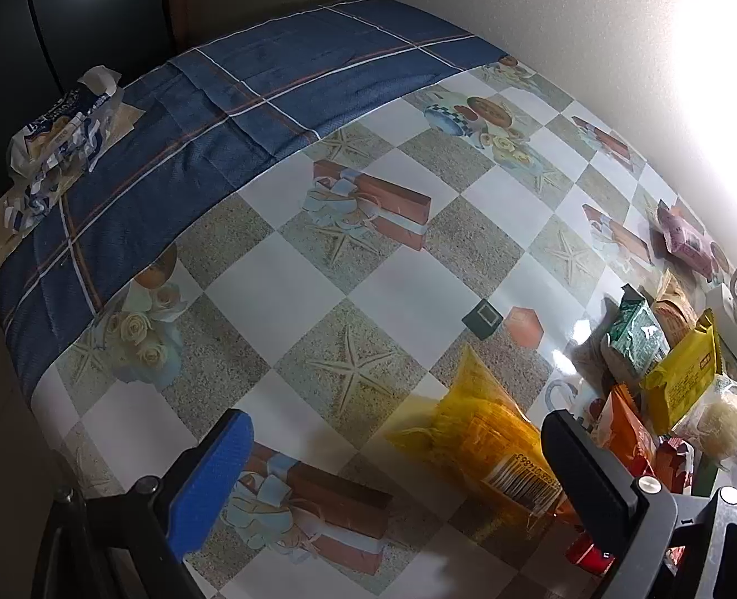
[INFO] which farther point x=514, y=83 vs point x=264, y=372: point x=514, y=83
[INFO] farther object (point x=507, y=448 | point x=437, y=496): point x=437, y=496
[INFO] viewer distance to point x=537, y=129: 308mm
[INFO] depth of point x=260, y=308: 197mm
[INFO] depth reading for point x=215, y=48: 318mm
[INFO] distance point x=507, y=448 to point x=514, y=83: 426mm
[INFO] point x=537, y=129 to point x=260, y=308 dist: 333mm
